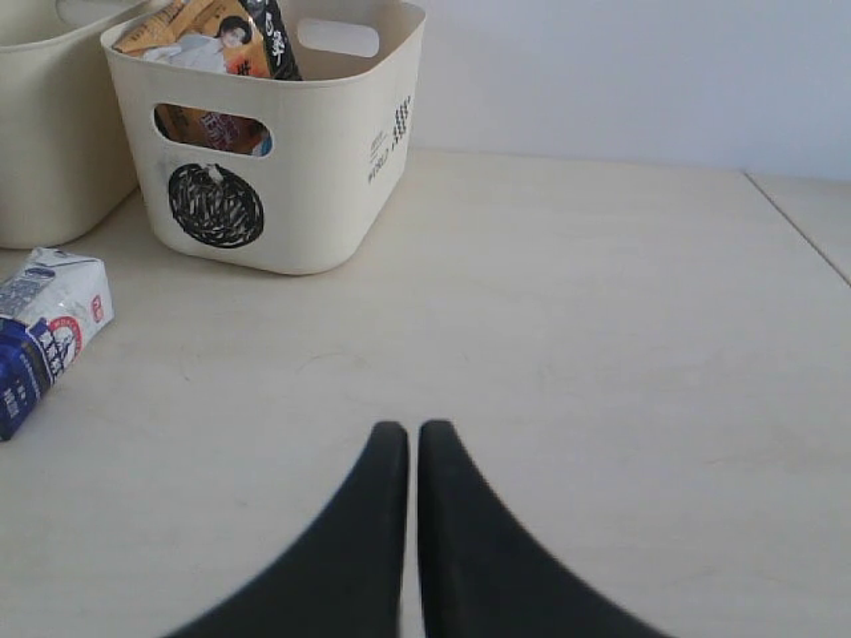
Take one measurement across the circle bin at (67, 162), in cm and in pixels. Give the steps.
Actual span ≈ 14.3 cm
Opposite edges: (74, 27), (74, 238)
Span in pixels = 238 − 27 = 211 px
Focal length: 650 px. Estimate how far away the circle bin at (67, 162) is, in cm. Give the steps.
Distance = focal length × actual span / span in pixels = 650 × 14.3 / 211 = 44.1 cm
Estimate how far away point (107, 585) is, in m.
0.27
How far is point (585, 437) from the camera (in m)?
0.36
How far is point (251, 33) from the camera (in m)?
0.46
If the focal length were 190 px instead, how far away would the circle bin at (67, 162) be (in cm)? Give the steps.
Distance = focal length × actual span / span in pixels = 190 × 14.3 / 211 = 12.9 cm
